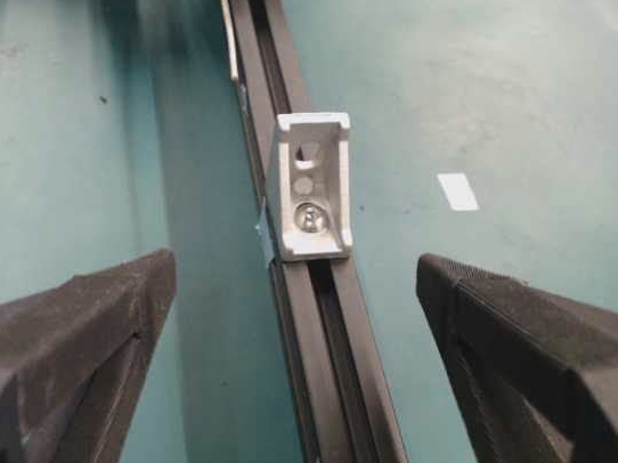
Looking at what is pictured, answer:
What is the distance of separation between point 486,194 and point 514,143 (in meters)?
0.034

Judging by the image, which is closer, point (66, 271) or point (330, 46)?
point (66, 271)

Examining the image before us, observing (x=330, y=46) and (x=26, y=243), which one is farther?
(x=330, y=46)

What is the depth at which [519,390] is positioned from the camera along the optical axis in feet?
0.355

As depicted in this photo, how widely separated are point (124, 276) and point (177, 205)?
100 mm

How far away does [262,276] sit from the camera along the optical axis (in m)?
0.229

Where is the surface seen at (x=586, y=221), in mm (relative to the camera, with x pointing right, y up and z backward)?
(100, 3, -265)

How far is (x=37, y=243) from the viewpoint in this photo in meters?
0.224

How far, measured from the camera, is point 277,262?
194mm

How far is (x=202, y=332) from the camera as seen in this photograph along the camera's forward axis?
212 mm

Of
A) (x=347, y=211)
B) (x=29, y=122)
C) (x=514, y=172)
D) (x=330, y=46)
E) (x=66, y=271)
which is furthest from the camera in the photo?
(x=330, y=46)

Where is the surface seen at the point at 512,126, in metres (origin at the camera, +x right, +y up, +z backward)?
(0.082, 0.042, -0.294)

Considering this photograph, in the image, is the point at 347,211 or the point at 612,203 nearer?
the point at 347,211

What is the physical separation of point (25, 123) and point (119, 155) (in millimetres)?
37

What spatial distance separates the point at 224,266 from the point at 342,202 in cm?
5.5

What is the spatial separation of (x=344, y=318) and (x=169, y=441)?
5.8cm

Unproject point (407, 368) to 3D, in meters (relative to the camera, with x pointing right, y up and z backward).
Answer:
(0.029, -0.041, -0.215)

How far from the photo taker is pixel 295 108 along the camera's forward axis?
0.226 meters

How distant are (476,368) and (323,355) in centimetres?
4.5

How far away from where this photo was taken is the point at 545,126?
297 mm

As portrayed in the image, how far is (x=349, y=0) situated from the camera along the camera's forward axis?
0.336 metres

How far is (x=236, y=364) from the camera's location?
0.681 ft

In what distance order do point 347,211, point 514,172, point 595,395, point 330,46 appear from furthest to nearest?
point 330,46 > point 514,172 > point 347,211 > point 595,395
